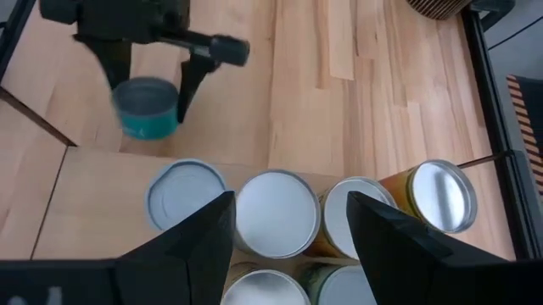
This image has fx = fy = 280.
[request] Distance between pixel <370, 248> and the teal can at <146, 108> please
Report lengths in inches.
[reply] 9.9
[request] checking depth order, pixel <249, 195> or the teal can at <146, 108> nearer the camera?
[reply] pixel <249, 195>
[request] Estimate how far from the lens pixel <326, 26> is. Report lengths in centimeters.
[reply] 47.3
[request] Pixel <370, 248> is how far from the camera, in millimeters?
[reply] 87
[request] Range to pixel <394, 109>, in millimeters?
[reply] 448
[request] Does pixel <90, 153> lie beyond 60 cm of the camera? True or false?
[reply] False
